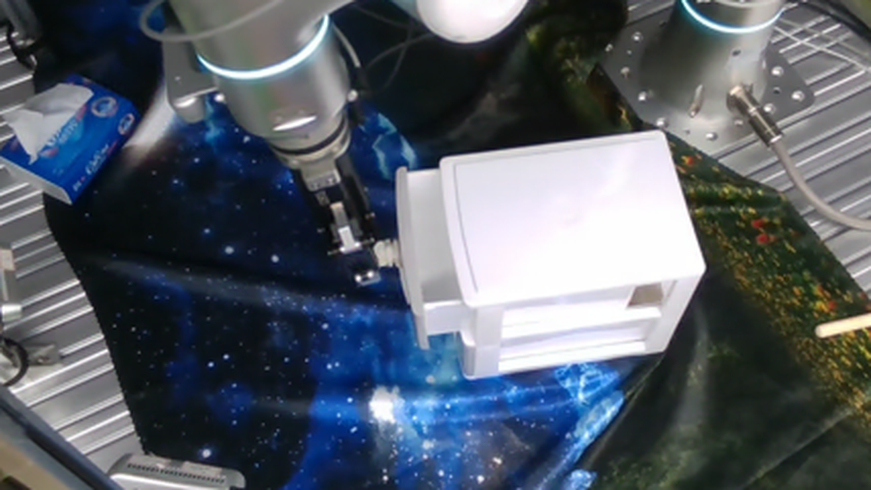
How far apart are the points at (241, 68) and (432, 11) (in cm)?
15.3
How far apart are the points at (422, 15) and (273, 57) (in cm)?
11.9
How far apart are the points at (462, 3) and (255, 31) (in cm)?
14.8
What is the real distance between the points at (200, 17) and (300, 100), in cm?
10.0
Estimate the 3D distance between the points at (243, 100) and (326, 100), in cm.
6.2
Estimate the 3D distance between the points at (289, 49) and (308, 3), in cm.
3.5
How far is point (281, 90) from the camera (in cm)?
68.1
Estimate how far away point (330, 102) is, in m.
0.719
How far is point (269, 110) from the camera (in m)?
0.694
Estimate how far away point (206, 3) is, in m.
0.607
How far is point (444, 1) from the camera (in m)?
0.584
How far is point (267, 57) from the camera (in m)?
0.652
